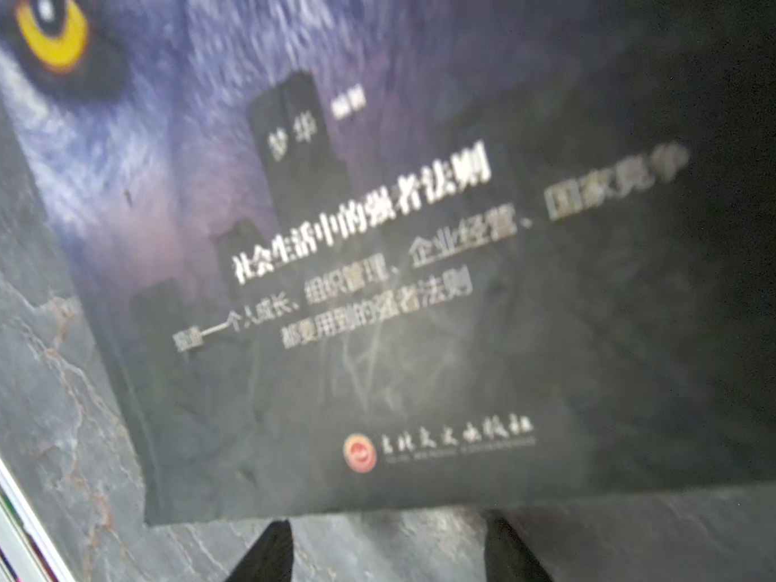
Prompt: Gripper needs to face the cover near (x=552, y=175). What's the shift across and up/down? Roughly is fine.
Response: right 27 mm, up 80 mm

